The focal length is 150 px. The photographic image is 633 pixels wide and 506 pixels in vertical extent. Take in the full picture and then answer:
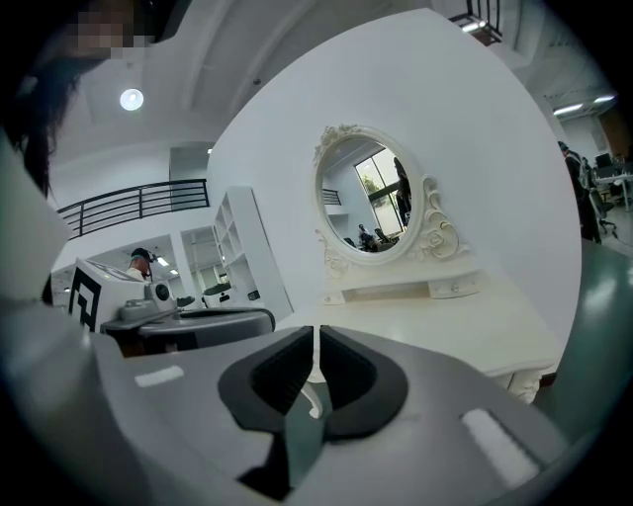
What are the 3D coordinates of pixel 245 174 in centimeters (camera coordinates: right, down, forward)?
(-76.9, -83.5, 141.3)

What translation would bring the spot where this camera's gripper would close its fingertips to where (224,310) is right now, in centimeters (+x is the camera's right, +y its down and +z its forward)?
(-7.3, -0.2, 0.5)

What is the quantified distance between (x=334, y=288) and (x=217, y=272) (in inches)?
150.06

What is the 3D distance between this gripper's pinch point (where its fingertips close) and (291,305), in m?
1.34

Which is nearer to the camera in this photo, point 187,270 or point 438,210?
point 438,210

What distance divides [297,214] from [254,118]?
1.16 meters

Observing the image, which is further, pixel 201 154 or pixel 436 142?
pixel 201 154

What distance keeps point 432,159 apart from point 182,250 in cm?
371.2

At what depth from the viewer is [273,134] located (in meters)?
0.96

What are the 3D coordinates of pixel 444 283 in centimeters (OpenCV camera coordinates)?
(40.8, 10.1, 38.7)

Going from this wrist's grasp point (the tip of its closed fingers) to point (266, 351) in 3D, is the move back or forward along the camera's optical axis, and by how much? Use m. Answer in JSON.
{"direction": "back", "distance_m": 0.037}

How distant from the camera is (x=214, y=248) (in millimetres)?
3490

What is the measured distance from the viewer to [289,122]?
808 mm

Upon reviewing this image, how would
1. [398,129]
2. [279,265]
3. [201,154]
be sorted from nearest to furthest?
1. [398,129]
2. [279,265]
3. [201,154]

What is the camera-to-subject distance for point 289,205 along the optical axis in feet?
3.33

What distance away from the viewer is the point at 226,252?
165.8 cm

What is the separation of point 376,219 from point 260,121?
134.7 cm

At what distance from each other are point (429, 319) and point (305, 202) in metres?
0.85

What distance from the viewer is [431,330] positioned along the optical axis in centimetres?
30.9

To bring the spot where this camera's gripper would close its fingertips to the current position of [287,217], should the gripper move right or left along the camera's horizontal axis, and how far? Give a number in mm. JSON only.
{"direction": "left", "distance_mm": 212}

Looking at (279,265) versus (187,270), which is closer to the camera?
(279,265)

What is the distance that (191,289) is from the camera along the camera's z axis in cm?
232.3

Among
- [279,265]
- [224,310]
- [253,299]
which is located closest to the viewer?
[224,310]

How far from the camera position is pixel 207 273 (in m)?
3.25

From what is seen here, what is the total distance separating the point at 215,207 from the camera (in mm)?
2712

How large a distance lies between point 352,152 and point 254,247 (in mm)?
1061

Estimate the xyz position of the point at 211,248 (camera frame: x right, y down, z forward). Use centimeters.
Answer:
(-278.4, -8.5, 343.9)
